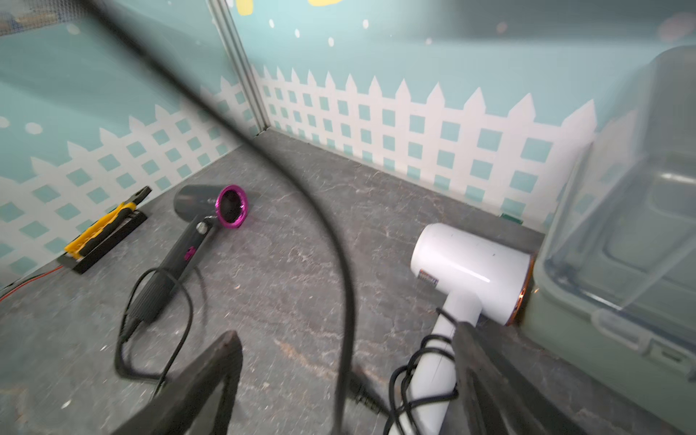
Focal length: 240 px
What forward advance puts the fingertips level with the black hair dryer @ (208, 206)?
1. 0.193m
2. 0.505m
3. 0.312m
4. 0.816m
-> 3
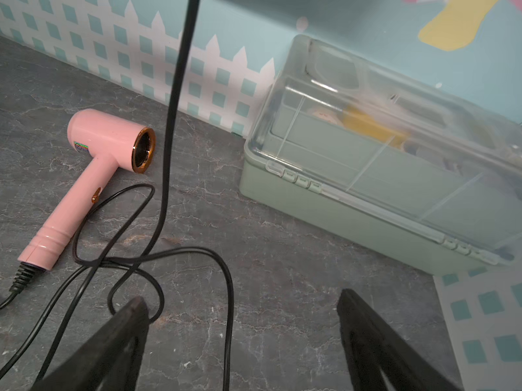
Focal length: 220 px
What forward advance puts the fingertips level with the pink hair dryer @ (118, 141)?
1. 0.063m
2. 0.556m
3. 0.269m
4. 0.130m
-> 3
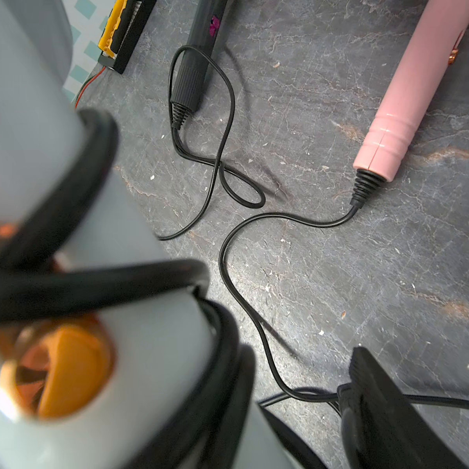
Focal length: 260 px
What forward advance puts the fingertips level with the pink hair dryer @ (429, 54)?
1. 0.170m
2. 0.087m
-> 1
